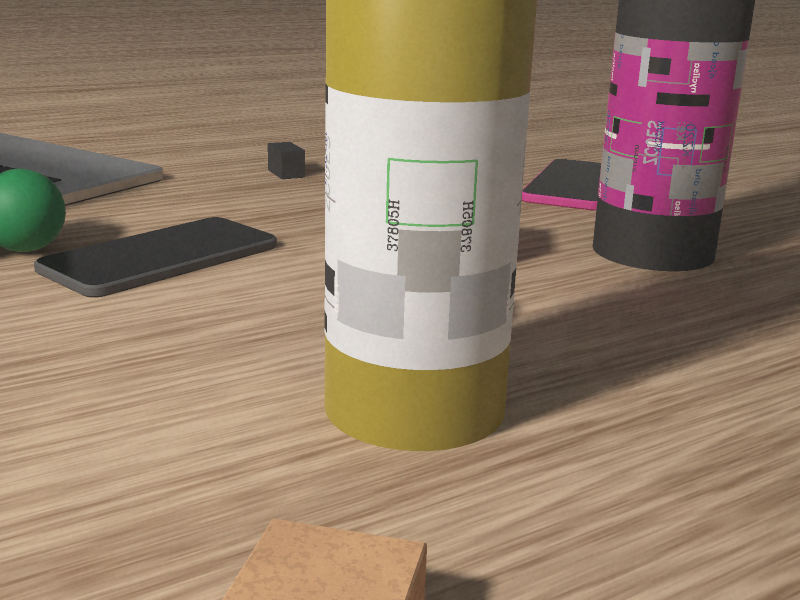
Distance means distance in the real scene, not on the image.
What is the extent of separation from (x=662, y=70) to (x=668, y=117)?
31 mm

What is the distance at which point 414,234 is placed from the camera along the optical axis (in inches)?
15.68

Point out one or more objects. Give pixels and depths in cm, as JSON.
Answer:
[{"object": "phone", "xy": [565, 185], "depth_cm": 86.2}]

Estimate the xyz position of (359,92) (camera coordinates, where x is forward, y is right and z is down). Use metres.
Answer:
(0.388, -0.016, -0.083)

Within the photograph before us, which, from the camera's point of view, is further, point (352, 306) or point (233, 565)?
point (352, 306)

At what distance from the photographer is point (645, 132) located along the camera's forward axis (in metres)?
0.650

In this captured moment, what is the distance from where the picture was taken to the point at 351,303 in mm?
422

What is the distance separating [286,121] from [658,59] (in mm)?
594

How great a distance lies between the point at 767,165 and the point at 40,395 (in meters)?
0.786

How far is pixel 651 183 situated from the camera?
2.160 ft

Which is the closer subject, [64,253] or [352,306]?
[352,306]

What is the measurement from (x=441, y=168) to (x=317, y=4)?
2.529 m

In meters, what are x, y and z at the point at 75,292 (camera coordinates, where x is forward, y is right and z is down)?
(0.604, -0.201, -0.005)

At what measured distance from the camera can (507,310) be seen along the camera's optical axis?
0.436 m

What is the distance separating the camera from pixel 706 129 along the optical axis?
2.110 ft

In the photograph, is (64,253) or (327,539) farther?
(64,253)

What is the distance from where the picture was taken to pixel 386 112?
384mm

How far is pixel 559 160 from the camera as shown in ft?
3.133
